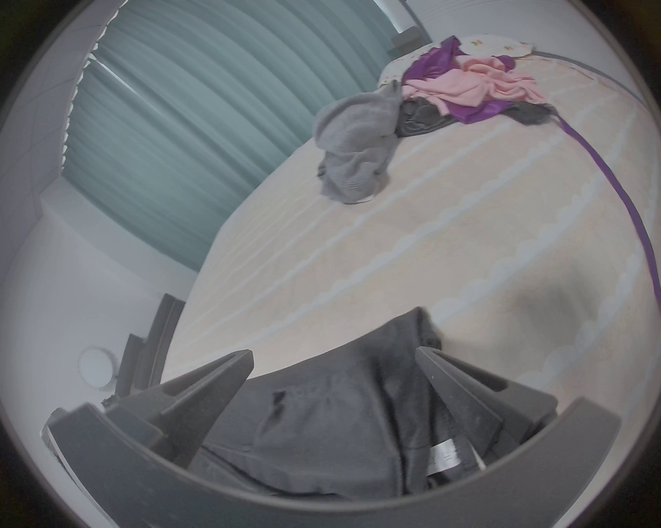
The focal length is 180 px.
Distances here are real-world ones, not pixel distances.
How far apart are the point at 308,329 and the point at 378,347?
3.60 inches

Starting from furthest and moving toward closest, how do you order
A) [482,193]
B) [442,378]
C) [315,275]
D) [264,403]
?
[315,275] > [264,403] > [482,193] > [442,378]

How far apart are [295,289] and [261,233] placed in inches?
11.98

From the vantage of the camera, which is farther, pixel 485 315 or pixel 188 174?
pixel 188 174

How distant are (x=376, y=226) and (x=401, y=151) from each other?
169mm

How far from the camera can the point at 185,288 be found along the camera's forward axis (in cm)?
197.6

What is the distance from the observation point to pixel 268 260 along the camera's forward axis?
13.99 inches

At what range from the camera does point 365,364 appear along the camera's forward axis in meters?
0.13

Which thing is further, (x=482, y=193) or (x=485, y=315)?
(x=482, y=193)

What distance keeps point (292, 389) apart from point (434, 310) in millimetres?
145

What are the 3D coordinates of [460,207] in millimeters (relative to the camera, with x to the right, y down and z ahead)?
(129, -57, 148)

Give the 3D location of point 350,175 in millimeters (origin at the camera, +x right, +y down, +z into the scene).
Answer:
(28, -120, 224)

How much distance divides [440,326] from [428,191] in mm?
151

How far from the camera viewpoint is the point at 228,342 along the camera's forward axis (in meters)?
0.30

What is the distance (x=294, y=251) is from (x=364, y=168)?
17.3cm

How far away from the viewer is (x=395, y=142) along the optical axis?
276 millimetres

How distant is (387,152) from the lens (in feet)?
0.87

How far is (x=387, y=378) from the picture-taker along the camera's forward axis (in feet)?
0.36

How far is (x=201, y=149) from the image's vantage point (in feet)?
3.58

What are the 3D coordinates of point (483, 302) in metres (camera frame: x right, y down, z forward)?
(0.110, 0.027, 0.102)

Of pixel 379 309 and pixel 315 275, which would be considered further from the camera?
pixel 315 275

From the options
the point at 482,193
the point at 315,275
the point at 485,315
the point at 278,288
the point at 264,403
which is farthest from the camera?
the point at 278,288

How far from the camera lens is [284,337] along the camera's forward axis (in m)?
0.21
